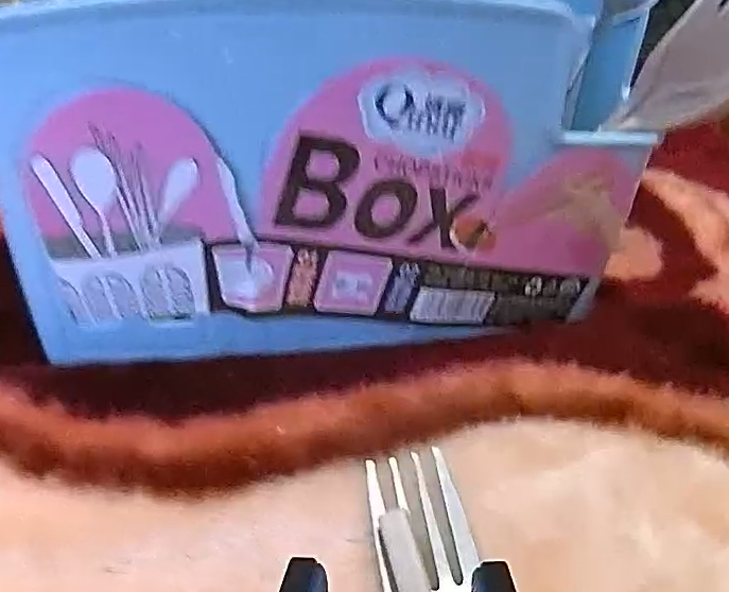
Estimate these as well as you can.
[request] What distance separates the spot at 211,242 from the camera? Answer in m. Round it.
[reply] 0.16
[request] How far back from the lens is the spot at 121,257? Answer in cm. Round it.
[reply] 16
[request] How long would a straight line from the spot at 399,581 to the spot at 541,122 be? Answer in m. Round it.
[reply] 0.12
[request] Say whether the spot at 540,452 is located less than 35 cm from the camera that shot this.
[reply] Yes.
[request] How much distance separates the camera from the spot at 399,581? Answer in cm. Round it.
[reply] 13
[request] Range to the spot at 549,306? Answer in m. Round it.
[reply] 0.21
